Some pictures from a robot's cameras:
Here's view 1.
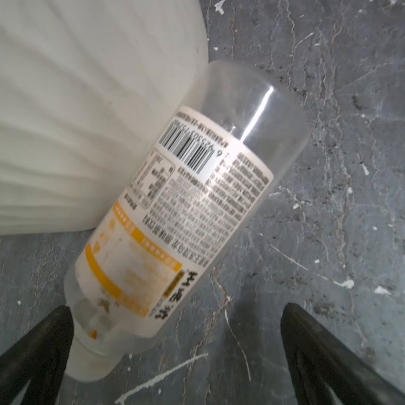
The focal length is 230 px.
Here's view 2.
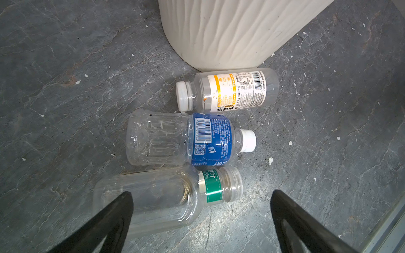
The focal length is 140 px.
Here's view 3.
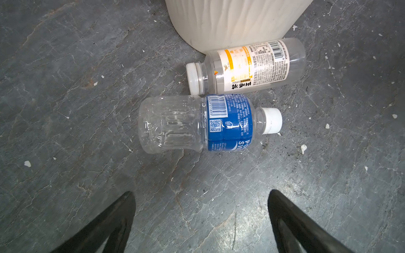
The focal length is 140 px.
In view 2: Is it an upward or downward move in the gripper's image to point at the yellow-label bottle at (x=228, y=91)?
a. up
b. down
a
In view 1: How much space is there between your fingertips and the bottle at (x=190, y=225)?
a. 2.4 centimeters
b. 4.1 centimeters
b
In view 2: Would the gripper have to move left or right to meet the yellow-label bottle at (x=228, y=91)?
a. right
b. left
a
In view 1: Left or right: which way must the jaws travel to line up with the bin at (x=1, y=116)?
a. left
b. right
a
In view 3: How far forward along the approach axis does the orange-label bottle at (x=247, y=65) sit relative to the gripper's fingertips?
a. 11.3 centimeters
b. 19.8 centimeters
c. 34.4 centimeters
a
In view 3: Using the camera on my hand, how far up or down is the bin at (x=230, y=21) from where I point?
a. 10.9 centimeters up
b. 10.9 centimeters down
a
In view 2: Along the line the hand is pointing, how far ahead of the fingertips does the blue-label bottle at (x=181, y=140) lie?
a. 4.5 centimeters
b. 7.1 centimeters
b
